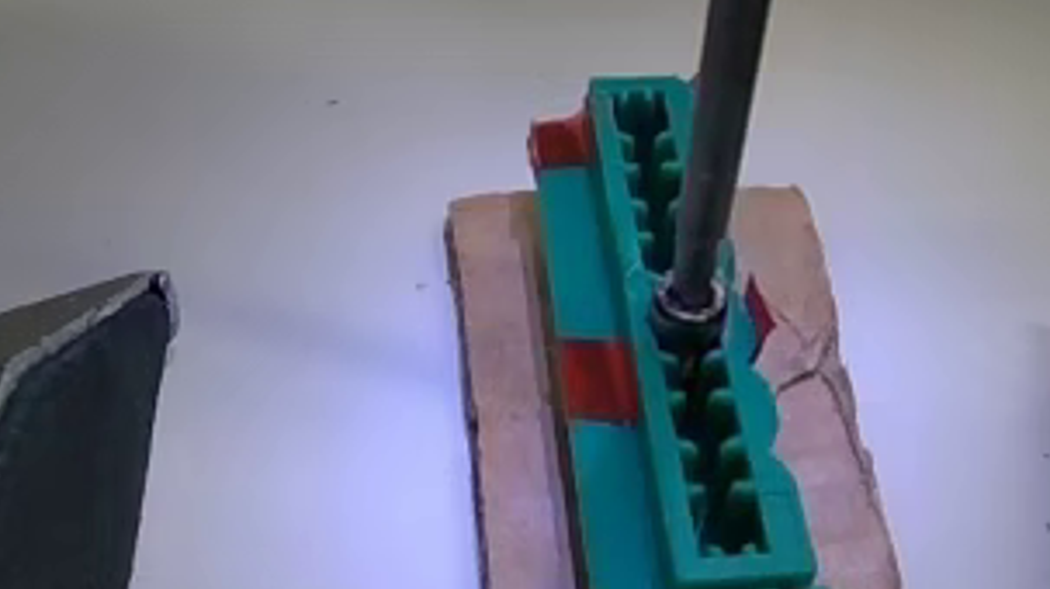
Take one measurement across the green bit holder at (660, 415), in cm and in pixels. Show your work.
Real size: about 1.4 cm
Endpoints: (569, 439), (767, 388)
Apparent size = sqrt((767 - 569)^2 + (439 - 388)^2) = 204 px
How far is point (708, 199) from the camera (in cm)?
8.6
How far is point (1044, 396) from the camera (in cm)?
10.8
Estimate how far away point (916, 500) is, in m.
0.102
